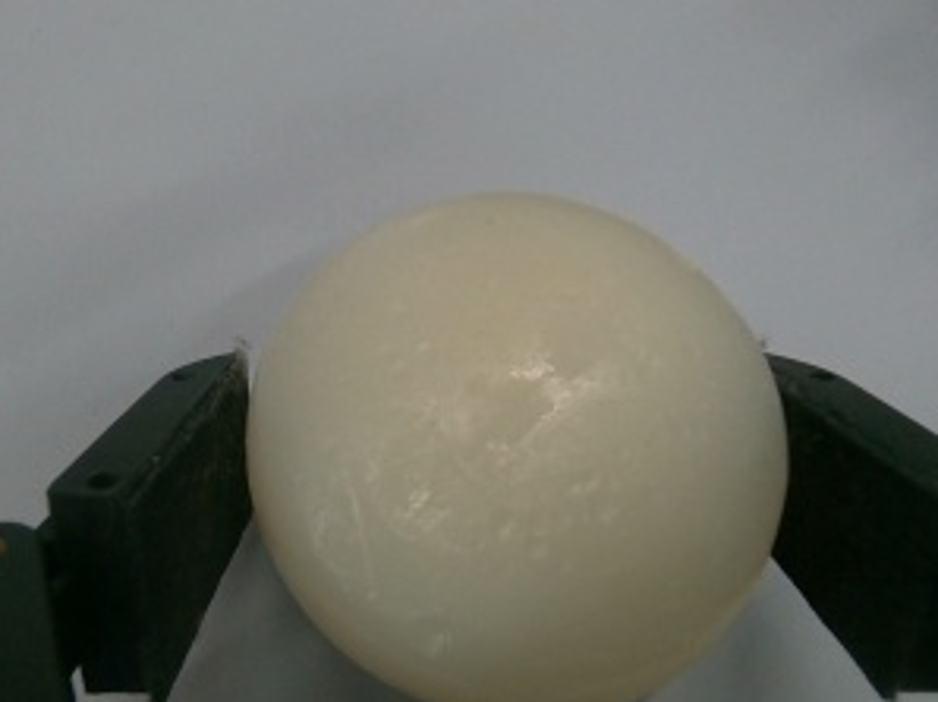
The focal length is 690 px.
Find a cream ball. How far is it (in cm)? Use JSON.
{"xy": [517, 442], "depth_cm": 6.8}
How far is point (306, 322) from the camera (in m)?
0.081
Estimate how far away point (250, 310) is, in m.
0.122
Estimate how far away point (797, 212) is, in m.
0.139
